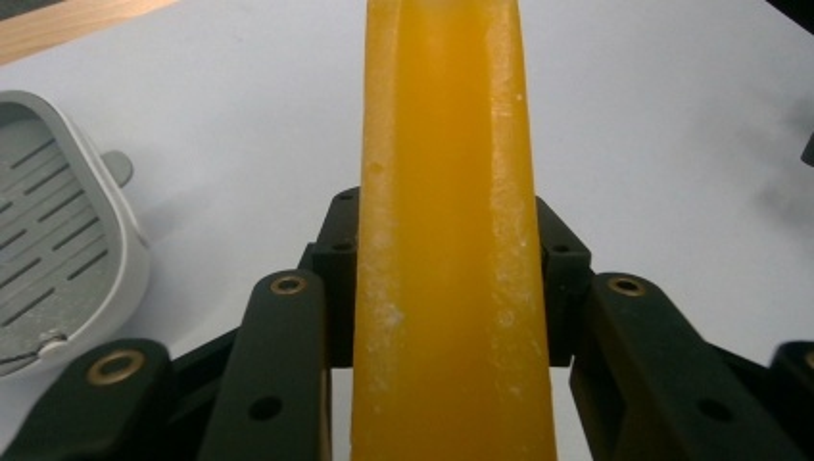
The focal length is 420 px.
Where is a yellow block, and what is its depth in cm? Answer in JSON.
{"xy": [450, 348], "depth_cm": 6.9}
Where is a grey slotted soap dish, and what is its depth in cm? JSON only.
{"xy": [75, 264], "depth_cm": 17.8}
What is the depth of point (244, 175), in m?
0.244
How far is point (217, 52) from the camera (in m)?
0.279
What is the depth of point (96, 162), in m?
0.182
